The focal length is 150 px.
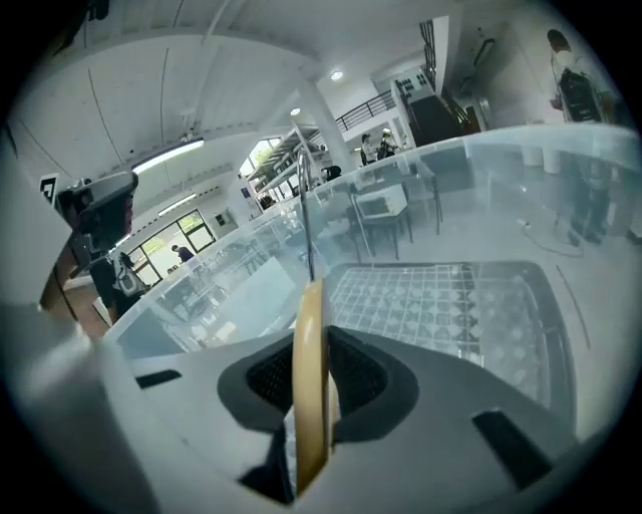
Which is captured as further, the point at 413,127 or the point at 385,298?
the point at 413,127

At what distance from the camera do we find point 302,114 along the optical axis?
470.7cm

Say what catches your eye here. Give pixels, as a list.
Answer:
- container floor (451,302)
- hanger (312,372)

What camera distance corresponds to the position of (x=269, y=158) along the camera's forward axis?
233.8 cm

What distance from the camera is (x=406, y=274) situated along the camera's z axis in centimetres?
41.0

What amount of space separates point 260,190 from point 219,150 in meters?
1.429

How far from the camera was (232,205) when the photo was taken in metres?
5.132

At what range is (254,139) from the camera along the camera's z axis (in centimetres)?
283.2

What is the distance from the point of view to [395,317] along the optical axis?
31.7 cm

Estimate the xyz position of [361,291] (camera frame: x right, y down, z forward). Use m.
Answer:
(0.125, 0.114, 0.448)

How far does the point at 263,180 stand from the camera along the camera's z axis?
2863 millimetres

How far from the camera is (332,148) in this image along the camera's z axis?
2.026 m

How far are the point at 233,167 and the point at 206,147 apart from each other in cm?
158.8

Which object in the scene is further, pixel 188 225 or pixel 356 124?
pixel 356 124

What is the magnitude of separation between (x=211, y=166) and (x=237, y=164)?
75.2 centimetres

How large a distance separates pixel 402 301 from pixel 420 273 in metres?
0.111

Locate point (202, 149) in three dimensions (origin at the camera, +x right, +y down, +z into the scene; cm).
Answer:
(-241.9, -214.8, 222.9)

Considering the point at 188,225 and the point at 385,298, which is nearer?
the point at 385,298
